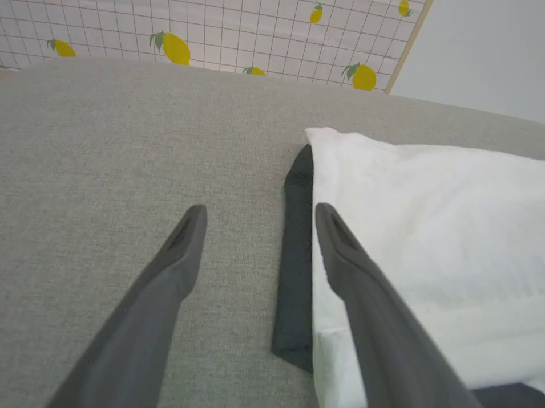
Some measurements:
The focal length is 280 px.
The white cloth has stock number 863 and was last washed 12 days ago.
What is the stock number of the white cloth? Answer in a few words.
Stock number 863
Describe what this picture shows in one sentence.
Two dark gripper fingers reach over a grey surface where a white cloth lies on top of dark fabric, with a grid-patterned wall decorated with lemons behind.
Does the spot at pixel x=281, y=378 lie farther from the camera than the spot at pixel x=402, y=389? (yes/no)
Yes
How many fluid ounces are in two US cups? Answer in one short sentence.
Two US cups hold 16 US fluid ounces.
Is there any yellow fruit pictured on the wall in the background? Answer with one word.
Yes
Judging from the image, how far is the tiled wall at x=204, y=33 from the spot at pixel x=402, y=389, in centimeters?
The distance is about 92.6 cm.
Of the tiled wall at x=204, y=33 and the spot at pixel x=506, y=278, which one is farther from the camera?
That would be the tiled wall at x=204, y=33.
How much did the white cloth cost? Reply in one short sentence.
The photo doesn't show what the white cloth cost, so I can't tell.
